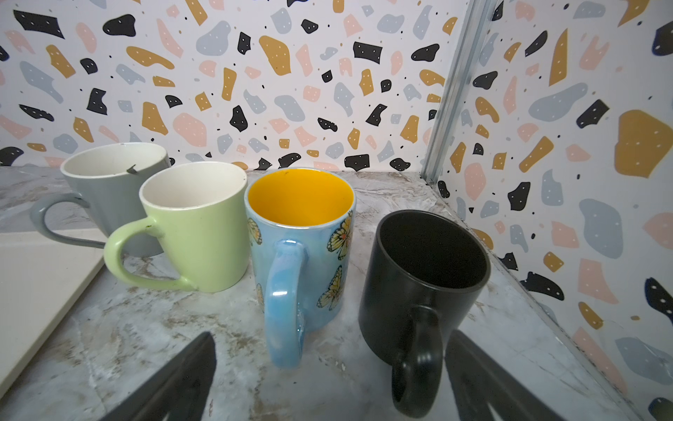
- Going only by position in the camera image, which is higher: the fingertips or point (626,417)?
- The fingertips
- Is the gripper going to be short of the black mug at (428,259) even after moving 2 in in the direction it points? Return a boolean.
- True
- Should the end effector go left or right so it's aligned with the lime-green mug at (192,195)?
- Left
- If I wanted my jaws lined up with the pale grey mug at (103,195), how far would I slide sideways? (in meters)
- Left 0.203 m
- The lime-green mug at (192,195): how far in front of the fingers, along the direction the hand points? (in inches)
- 5.7 in
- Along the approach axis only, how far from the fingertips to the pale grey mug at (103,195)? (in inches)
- 5.0 in
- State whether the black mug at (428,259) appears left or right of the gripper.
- Right
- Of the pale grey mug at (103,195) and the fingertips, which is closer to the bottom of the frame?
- The fingertips
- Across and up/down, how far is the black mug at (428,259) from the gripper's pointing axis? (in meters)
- Right 0.089 m and down 0.049 m
